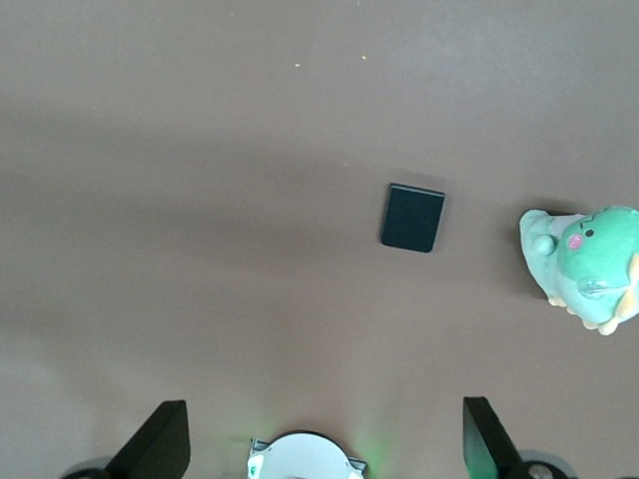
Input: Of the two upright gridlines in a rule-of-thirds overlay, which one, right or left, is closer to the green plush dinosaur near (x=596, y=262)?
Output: right
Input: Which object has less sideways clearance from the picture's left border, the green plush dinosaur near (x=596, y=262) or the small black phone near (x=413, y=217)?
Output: the small black phone
